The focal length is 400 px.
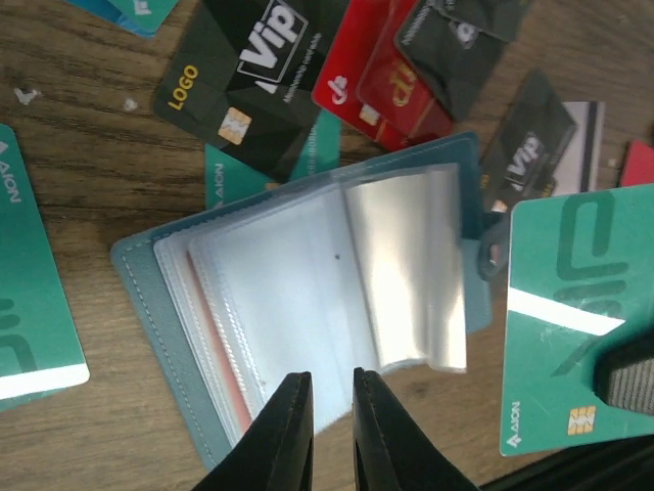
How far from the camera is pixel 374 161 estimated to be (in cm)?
16.6

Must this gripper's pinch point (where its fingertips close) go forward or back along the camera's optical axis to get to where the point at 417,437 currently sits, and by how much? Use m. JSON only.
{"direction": "back", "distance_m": 0.034}

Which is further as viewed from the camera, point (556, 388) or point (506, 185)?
point (506, 185)

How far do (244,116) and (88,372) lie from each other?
105 millimetres

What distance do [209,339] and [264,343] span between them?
0.063 ft

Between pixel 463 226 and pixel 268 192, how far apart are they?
0.316 feet

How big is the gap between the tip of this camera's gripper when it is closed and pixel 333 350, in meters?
0.07

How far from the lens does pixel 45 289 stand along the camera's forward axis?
0.12 meters

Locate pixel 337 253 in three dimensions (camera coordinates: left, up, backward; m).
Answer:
(-0.003, -0.002, -0.155)

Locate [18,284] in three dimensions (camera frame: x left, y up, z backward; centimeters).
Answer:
(9.6, -1.1, -12.1)

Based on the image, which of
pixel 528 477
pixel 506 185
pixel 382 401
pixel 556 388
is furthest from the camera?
pixel 528 477

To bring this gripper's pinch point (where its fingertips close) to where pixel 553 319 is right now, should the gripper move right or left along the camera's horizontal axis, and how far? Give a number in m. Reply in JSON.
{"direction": "right", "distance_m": 0.061}

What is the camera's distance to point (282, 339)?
0.15m

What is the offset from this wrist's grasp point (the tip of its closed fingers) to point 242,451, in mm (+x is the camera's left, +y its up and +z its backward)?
(14, 5, 37)

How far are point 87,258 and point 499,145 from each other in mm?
195

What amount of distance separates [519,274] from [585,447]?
1.110 feet

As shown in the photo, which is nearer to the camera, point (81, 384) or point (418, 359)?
point (81, 384)

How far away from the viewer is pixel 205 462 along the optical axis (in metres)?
0.16

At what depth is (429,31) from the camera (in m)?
0.17

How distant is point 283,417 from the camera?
6.8cm

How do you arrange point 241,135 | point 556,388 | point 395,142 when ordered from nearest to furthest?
point 556,388, point 241,135, point 395,142

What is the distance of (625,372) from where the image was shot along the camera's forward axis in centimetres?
11.1

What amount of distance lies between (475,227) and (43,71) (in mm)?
179

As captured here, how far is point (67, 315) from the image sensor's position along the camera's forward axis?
0.13 meters

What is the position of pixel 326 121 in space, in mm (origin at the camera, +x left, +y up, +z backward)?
(2, 51, -160)

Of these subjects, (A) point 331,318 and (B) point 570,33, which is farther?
(B) point 570,33

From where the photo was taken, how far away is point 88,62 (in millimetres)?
119
